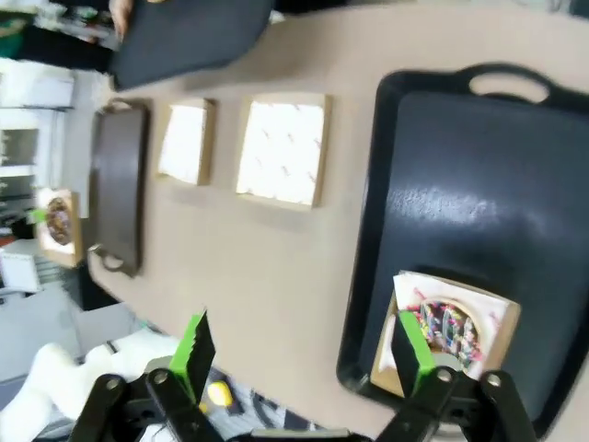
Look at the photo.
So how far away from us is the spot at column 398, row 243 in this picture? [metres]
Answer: 0.364
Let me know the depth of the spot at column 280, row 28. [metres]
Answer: 0.429
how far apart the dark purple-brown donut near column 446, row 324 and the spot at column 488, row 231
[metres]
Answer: 0.105
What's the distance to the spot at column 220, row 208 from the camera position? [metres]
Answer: 0.524
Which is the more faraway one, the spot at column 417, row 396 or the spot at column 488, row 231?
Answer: spot at column 488, row 231
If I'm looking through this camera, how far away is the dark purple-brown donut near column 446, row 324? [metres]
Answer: 0.304
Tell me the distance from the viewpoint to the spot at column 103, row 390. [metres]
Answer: 0.081
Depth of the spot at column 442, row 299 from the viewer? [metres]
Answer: 0.312
